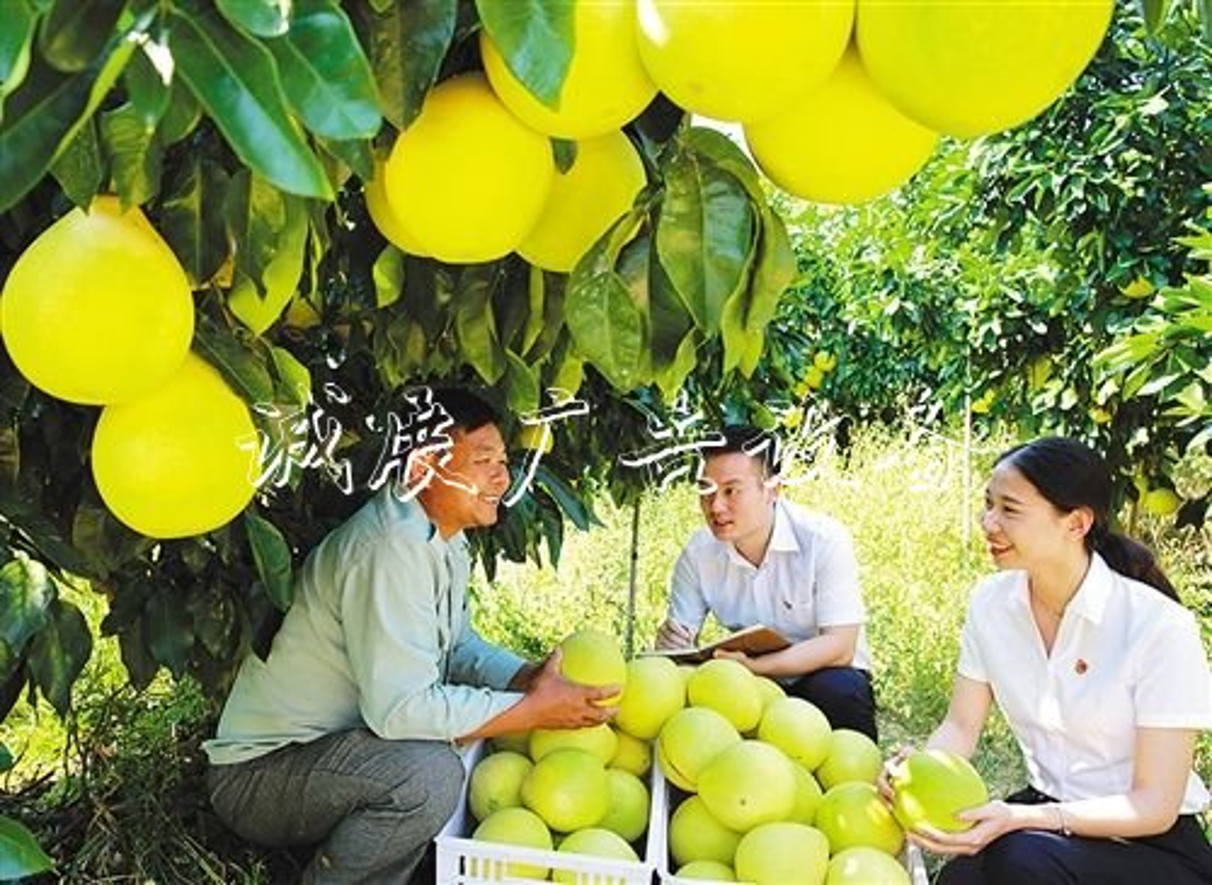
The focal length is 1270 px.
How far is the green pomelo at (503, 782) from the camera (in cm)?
225.4
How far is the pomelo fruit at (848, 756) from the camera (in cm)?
225.8
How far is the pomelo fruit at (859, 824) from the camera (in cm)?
202.0
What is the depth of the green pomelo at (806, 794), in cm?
210.2
